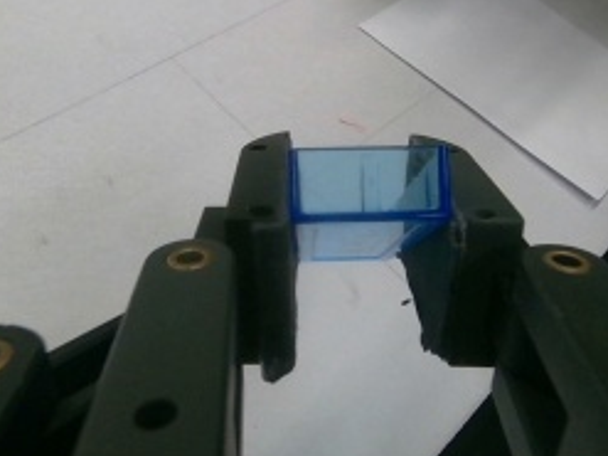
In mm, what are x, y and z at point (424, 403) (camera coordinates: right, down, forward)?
(42, 61, 186)

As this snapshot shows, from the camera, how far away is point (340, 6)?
0.287 meters

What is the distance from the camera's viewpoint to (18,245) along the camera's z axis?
7.66 inches

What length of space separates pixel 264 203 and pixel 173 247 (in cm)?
1.7

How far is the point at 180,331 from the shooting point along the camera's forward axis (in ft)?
0.216

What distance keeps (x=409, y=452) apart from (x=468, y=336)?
0.099 meters

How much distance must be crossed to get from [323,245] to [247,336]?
0.030m

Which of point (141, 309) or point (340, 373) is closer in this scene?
point (141, 309)

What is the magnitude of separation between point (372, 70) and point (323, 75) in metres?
0.026

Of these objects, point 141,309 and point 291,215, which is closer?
point 141,309

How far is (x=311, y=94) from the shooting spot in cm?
25.2

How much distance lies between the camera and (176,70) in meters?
0.248

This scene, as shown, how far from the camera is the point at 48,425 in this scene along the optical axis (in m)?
0.065

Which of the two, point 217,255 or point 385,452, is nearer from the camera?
point 217,255

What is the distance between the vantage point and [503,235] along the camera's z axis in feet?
0.288

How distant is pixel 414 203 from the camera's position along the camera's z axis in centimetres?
9.7

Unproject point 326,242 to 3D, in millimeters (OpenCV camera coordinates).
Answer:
(5, 3, 109)
